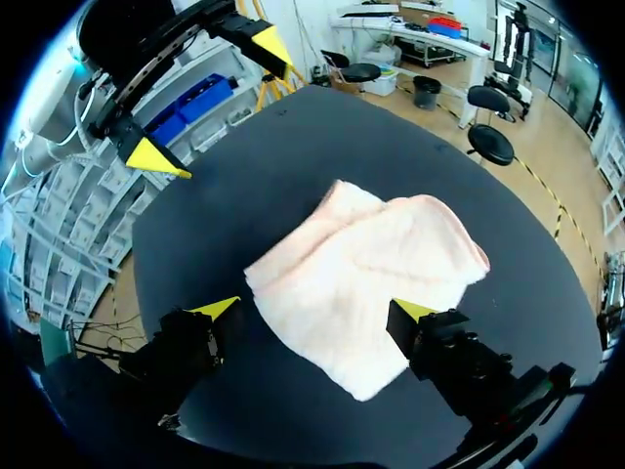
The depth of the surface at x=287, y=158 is 14 in.
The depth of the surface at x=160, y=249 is 14 in.
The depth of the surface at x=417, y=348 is 3 in.
